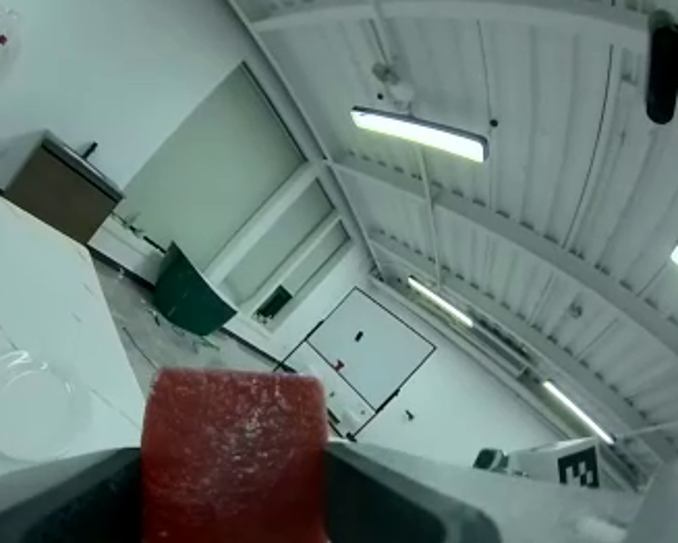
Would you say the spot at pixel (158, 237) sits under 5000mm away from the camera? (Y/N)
Y
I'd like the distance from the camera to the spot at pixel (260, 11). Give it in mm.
Roughly 2450mm.
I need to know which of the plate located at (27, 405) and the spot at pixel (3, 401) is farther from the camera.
It would be the plate located at (27, 405).
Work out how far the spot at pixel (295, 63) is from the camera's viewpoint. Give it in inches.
It's about 115.0in away.
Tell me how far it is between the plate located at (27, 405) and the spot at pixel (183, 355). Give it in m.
Around 2.629m.
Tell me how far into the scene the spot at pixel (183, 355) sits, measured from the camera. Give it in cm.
Close to 251.6cm.
